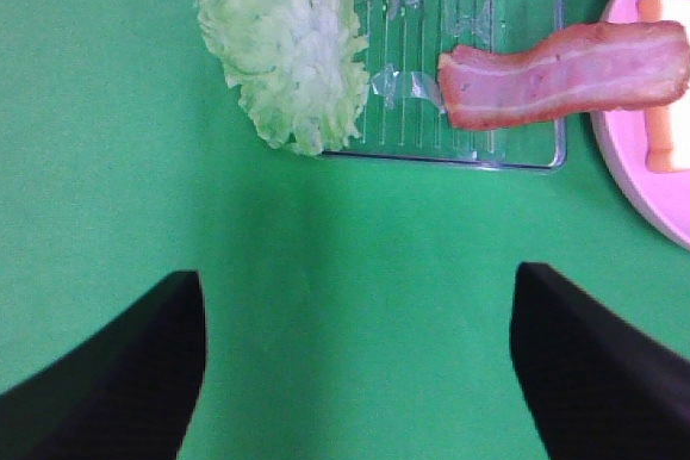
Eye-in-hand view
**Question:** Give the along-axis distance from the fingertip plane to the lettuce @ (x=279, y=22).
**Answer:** Roughly 158 mm ahead of the tips.

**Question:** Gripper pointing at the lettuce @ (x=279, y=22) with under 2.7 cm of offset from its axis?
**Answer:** nope

